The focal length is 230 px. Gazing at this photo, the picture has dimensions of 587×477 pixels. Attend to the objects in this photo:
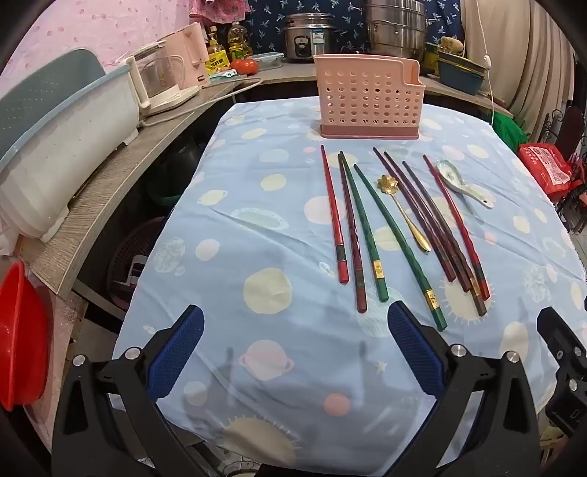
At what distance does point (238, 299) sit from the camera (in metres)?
0.199

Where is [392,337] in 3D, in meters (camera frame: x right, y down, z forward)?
(0.080, 0.081, 0.159)

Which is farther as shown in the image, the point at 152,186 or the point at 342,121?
the point at 152,186

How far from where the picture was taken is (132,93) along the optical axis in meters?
0.322

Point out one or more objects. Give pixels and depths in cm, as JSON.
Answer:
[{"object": "pink perforated holder", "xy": [367, 99], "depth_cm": 29.8}, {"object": "gold flower spoon", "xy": [402, 211], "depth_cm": 24.0}]

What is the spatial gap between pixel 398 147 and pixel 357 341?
307mm

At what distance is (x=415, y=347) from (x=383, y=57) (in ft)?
1.373

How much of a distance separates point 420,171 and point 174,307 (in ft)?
1.171

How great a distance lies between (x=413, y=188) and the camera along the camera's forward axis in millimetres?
258

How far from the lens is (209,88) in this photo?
56.2 cm

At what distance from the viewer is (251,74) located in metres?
0.706

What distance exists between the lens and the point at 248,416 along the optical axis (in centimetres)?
13.2

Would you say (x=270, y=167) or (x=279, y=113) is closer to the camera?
(x=270, y=167)

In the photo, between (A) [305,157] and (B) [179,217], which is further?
(A) [305,157]

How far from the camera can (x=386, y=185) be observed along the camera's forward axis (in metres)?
0.261

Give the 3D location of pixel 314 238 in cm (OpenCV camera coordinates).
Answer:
(2.1, 0.1, 23.1)

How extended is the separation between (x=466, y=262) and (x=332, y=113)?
11.73 inches

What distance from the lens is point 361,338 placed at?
0.536 ft
